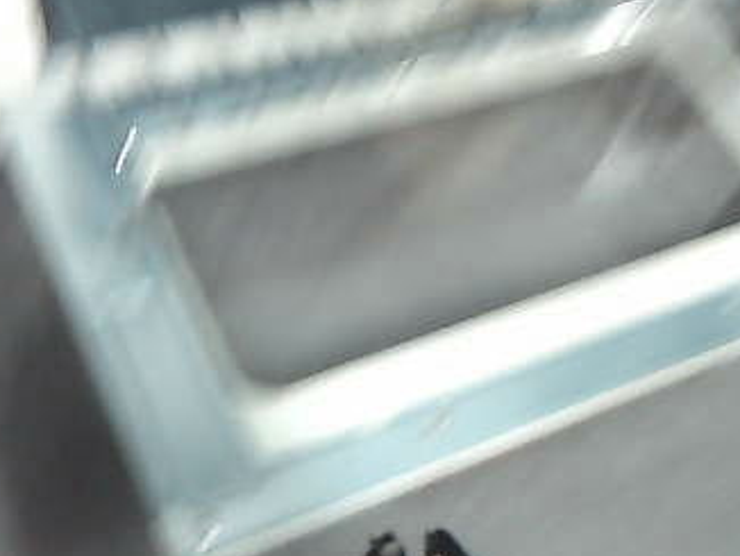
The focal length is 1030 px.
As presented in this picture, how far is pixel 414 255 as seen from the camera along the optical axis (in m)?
0.388

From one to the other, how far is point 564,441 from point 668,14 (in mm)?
220

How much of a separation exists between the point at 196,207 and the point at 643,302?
0.165 m

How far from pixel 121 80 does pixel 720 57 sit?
0.274 metres

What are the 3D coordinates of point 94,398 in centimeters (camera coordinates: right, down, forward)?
(-9.0, 3.9, 34.0)

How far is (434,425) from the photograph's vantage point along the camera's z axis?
30.6 cm

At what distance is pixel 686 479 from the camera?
1.179 feet

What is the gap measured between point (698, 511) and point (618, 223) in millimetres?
119

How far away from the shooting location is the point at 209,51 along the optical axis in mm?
354

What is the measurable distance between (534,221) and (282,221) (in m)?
0.099

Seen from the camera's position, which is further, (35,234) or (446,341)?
(35,234)

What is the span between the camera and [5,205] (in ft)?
1.219

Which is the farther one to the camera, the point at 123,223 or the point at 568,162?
the point at 568,162

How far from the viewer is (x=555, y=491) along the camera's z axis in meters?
0.349

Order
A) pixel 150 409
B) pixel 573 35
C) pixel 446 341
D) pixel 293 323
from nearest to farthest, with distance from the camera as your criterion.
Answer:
pixel 150 409
pixel 446 341
pixel 293 323
pixel 573 35

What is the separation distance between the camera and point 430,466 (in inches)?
11.73

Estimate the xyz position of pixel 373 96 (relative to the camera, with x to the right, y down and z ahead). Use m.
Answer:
(0.002, -0.073, 0.417)

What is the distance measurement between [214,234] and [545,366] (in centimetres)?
13.2

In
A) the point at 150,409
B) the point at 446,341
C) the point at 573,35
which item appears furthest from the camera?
the point at 573,35

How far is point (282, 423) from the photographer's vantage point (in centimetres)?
30.1

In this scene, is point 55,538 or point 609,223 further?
point 609,223

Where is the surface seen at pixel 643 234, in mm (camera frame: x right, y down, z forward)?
(110, -17, 410)

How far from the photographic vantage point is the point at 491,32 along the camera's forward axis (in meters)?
0.418
